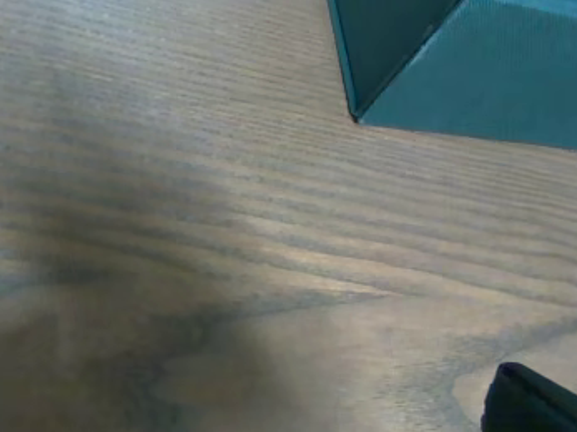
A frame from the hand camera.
In the plane normal to the approach direction, the tool must move to align with the dark teal matte cardboard box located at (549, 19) by 11 cm right and 5 cm up.
The depth at the dark teal matte cardboard box is 19 cm.
